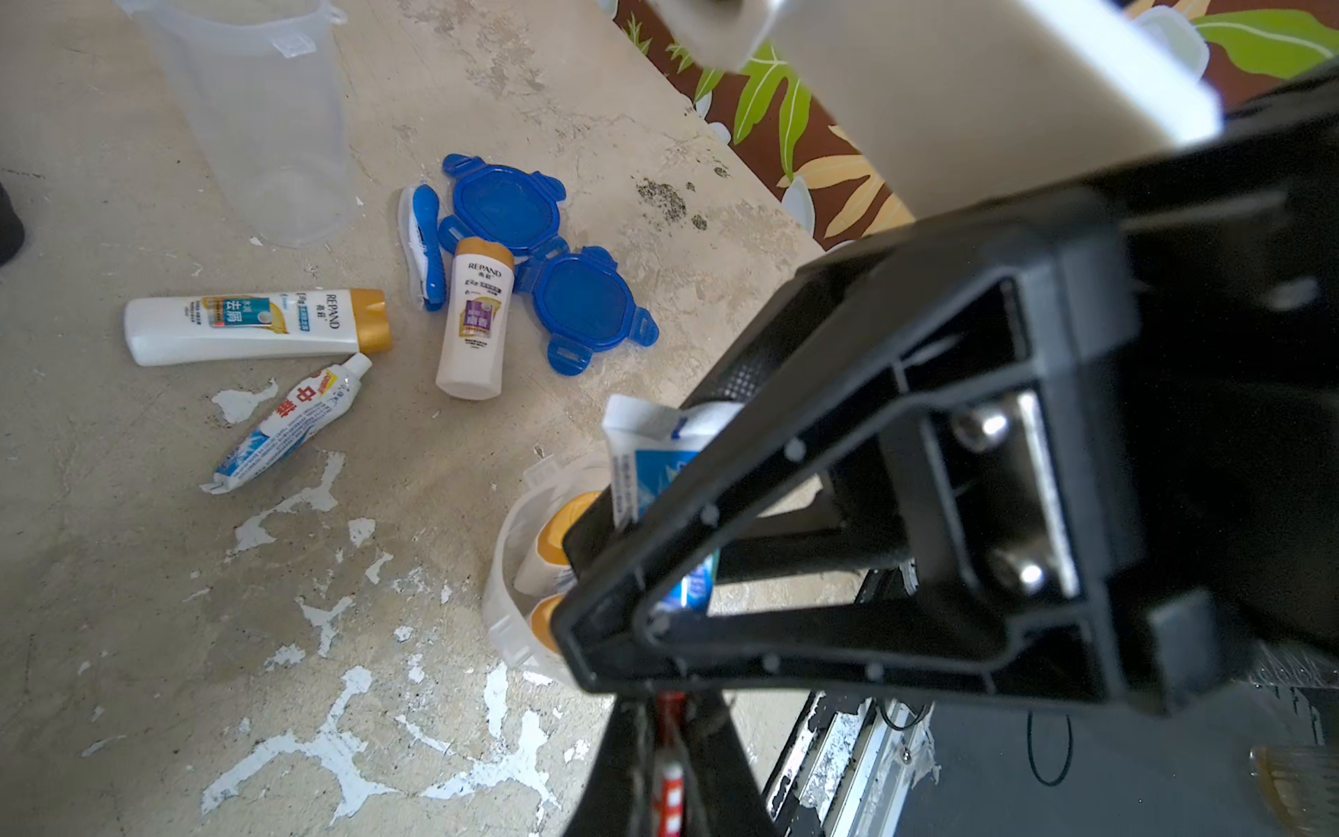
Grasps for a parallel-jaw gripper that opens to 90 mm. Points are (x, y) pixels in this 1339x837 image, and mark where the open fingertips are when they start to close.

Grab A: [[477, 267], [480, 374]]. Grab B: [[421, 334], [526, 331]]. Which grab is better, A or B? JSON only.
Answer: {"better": "B", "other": "too_narrow"}

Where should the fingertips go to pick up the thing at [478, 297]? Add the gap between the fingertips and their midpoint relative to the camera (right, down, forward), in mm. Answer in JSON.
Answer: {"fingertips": [[437, 312], [515, 327]], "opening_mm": 53, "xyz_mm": [-137, -64, 343]}

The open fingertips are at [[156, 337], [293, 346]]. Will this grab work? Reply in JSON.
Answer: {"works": false, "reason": "too_narrow"}

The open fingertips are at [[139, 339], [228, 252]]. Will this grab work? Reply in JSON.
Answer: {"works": false, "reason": "finger_hits_object"}

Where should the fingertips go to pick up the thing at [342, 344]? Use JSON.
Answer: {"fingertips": [[209, 289], [219, 399]]}

